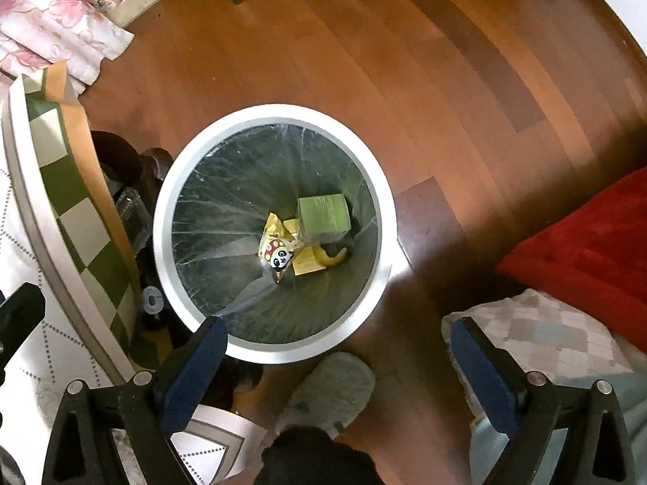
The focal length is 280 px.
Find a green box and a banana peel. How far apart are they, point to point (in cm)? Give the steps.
Green box: at (324, 218), depth ≈ 39.4 cm
Banana peel: at (334, 260), depth ≈ 45.1 cm
Difference in the image plane ≈ 6.6 cm
Depth difference = 45.1 - 39.4 = 5.7 cm
Total distance = √(difference in the image plane² + depth difference²) = √(6.6² + 5.7²) = 8.7 cm
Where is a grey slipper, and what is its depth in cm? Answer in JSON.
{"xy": [327, 390], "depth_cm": 42.6}
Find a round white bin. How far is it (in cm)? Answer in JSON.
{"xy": [273, 340], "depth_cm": 25.5}
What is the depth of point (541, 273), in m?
0.270
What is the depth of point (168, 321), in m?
0.424
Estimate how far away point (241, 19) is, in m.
0.514
